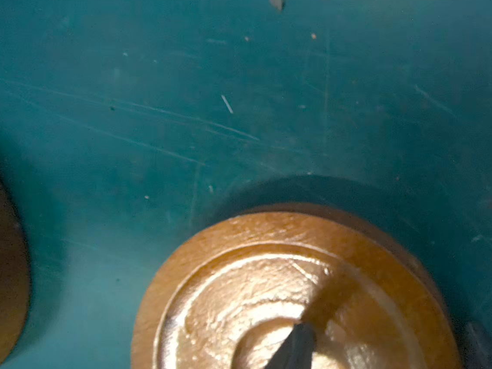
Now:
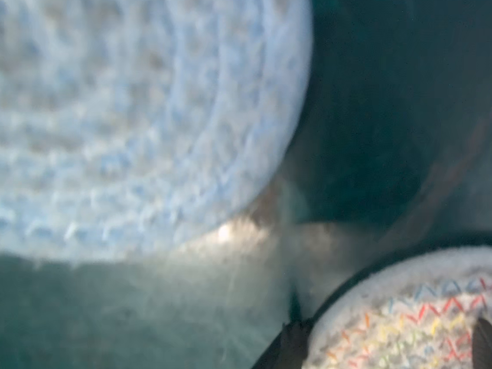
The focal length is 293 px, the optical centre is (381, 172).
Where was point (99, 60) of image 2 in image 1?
out of view
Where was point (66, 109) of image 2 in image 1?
out of view
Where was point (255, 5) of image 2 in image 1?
out of view
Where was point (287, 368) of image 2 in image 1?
on the gripper
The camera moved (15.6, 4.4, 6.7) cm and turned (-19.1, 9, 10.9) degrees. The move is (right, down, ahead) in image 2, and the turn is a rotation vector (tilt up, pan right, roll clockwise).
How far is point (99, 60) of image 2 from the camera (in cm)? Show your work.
Same point in image 1: out of view, so can't triangulate
Depth: about 5.3 cm
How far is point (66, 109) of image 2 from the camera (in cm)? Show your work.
Same point in image 1: out of view, so can't triangulate
Depth: about 5.6 cm
